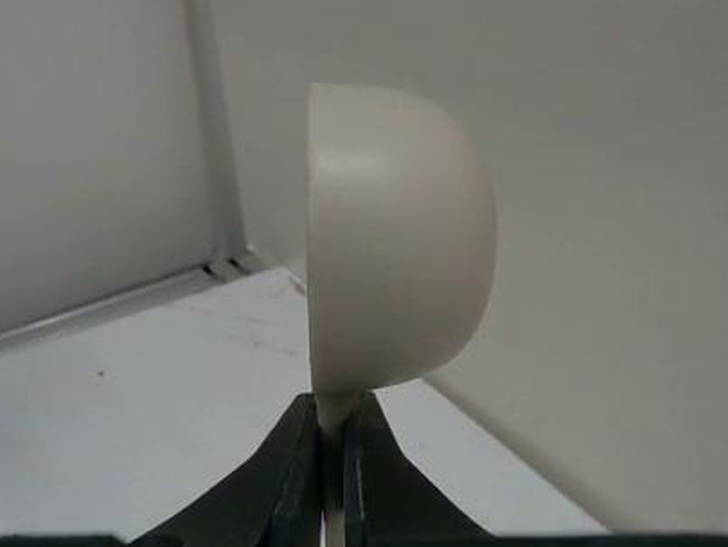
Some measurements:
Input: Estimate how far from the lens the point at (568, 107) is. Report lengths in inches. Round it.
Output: 14 inches, roughly.
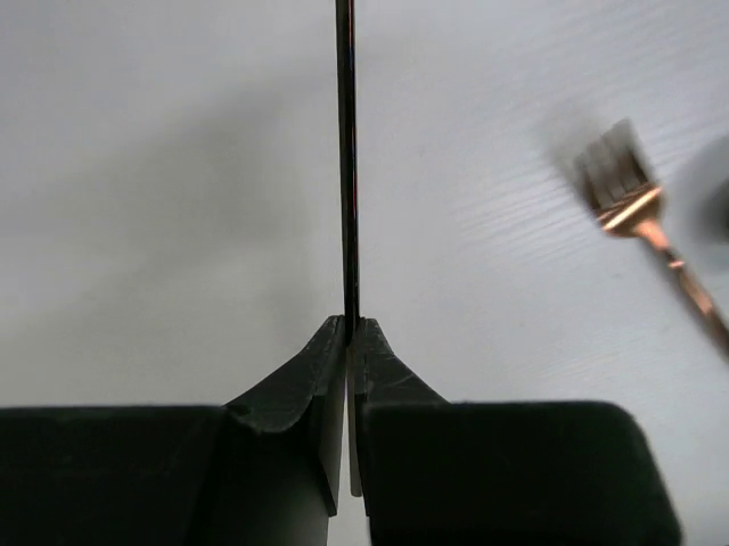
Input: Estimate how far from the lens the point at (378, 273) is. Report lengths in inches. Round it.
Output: 8 inches, roughly.
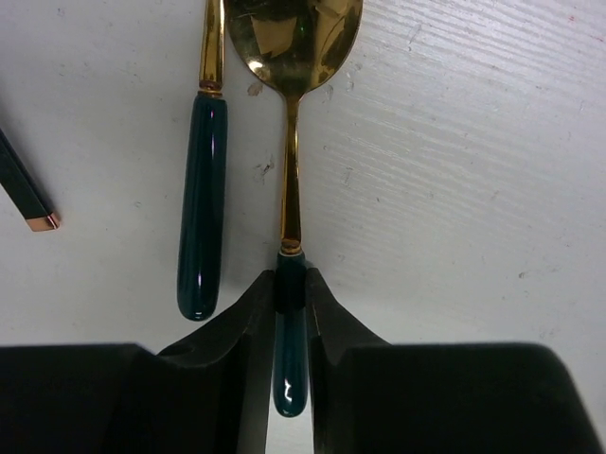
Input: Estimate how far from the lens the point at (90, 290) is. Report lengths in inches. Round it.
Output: 6 inches, roughly.
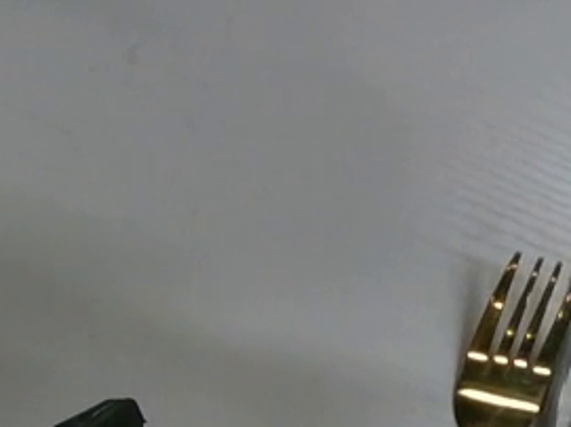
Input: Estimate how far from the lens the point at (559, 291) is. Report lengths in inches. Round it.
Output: 9 inches, roughly.
